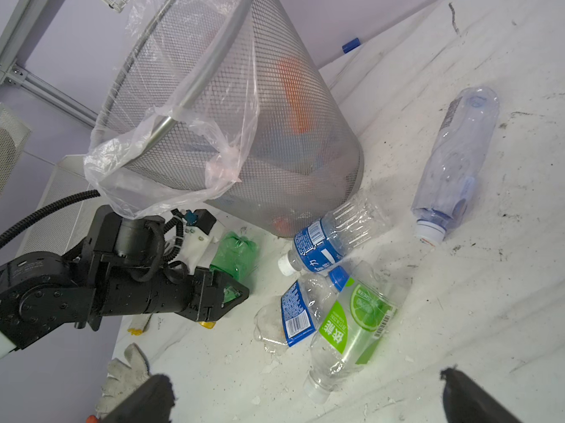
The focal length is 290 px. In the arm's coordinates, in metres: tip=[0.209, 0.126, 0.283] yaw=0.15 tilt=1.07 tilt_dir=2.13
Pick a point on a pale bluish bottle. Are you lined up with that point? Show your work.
Pale bluish bottle: at (447, 185)
Spot straight below the gripper: (454, 379)
Gap right in the picture: about 0.042 m, ignoring height (the point only appears left of the landing spot because of the viewpoint)
Gap up in the picture: about 0.184 m
Picture right, in the arm's axes = (cos(yaw), sin(yaw)) = (cos(0.15), sin(0.15)) = (0.989, 0.149)
Picture up, in the arm's axes = (-sin(yaw), cos(yaw)) = (-0.149, 0.989)
Move = gap right * picture right + gap up * picture up = 0.042 * (0.989, 0.149) + 0.184 * (-0.149, 0.989) = (0.014, 0.188) m
Goal = tip + move = (0.209, 0.126) + (0.014, 0.188) = (0.223, 0.314) m
Distance to move = sqrt(0.014^2 + 0.188^2) = 0.189 m
Lined up (within 0.02 m)? 0.189 >= 0.02, so no
